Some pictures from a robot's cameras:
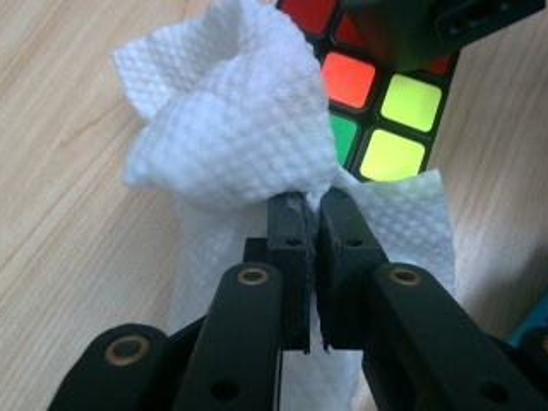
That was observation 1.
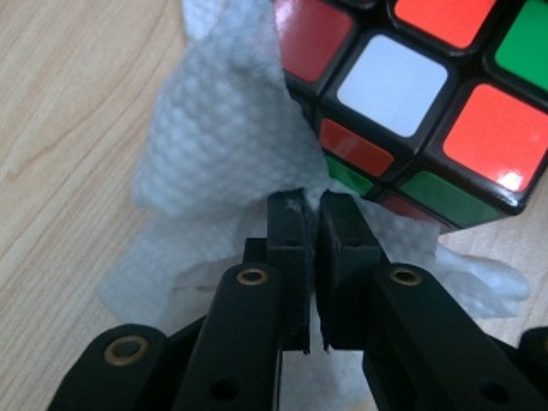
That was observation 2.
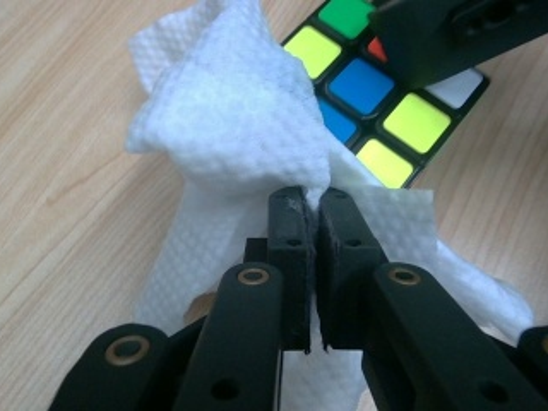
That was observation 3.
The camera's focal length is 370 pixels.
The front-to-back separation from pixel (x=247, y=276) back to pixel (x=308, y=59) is 5 cm.
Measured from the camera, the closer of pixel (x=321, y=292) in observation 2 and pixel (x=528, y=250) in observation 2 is pixel (x=321, y=292) in observation 2.
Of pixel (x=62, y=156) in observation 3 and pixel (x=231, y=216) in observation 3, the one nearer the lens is pixel (x=231, y=216) in observation 3.
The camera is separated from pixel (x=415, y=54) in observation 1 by 9 cm.
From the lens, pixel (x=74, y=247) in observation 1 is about 15 cm away.
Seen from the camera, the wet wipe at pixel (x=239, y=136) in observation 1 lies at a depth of 8 cm.
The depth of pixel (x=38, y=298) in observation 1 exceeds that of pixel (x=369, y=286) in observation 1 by 8 cm.
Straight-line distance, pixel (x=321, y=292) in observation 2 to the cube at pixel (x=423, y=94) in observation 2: 4 cm.
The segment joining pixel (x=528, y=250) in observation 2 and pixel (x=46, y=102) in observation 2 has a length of 16 cm.
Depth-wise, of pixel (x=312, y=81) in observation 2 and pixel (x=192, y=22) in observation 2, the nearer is pixel (x=312, y=81) in observation 2.
